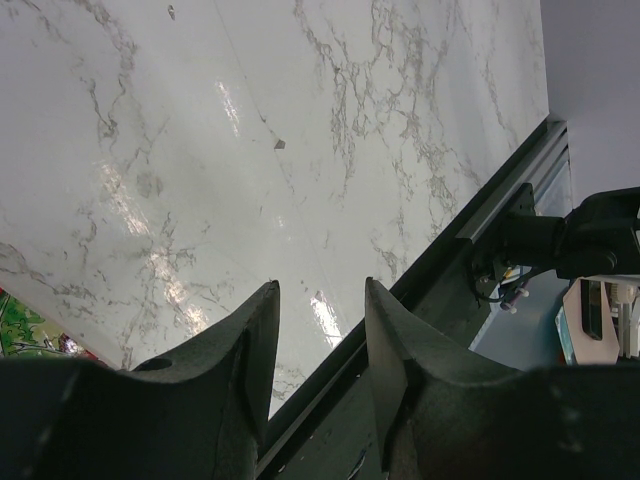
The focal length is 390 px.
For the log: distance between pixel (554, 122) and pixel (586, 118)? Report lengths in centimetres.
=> 4.6 cm
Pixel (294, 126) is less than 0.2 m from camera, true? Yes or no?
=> no
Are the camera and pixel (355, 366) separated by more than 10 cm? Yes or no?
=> yes
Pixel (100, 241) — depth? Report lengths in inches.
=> 7.0 in
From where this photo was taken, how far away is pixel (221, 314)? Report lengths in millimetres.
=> 226 mm
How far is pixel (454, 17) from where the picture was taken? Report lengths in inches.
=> 14.9 in
